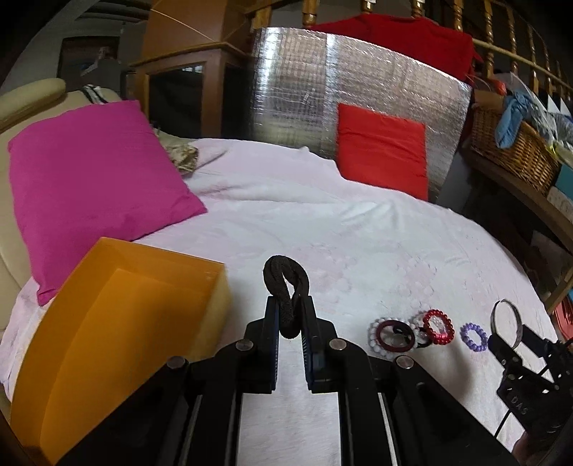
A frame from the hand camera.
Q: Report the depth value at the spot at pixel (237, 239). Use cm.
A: Approximately 36.4 centimeters
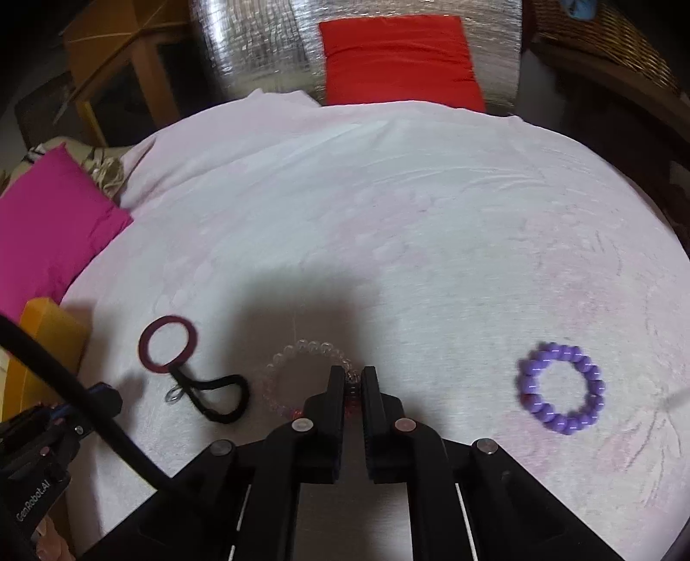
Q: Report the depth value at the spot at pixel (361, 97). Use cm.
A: Approximately 47.3 centimeters
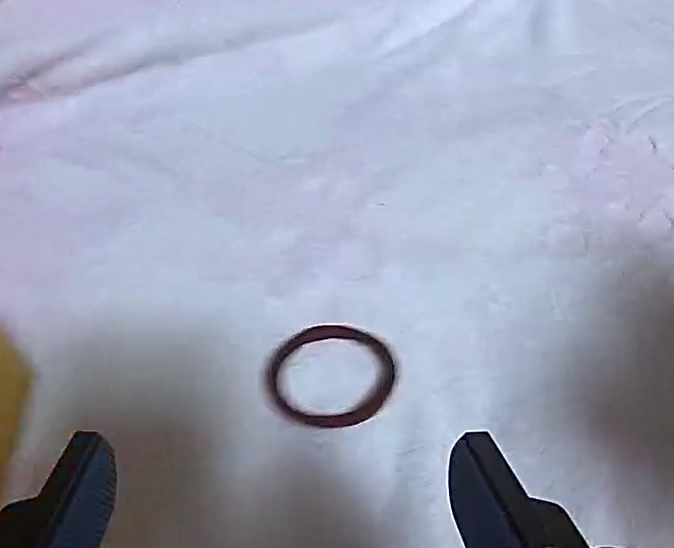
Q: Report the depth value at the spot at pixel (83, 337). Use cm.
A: Approximately 27.4 centimeters
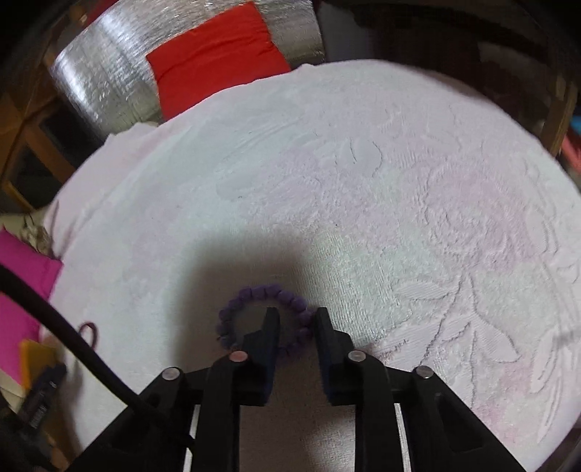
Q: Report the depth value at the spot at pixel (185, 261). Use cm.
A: Approximately 17.4 centimeters
